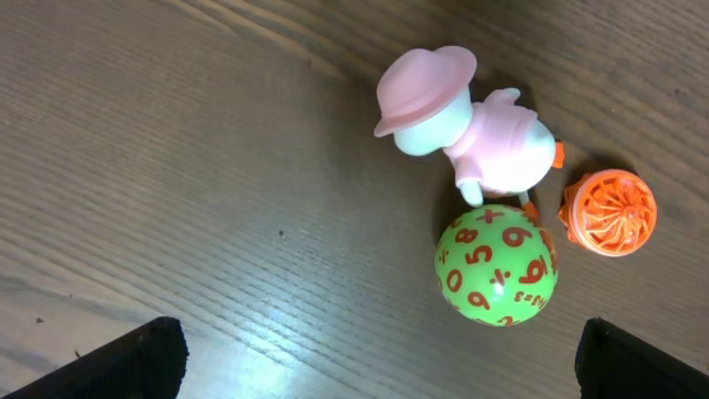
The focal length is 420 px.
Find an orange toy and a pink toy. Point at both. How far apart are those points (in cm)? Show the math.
Orange toy: pixel (607, 213), depth: about 24.4 cm
Pink toy: pixel (503, 151), depth: about 22.2 cm
Offset across the image: about 7.7 cm
Depth offset = 24.4 - 22.2 = 2.2 cm
Total distance = sqrt(offset across the image^2 + depth offset^2) = sqrt(7.7^2 + 2.2^2) = 8.0 cm
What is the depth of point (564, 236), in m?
0.270
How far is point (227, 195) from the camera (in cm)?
25.7
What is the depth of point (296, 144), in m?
0.259
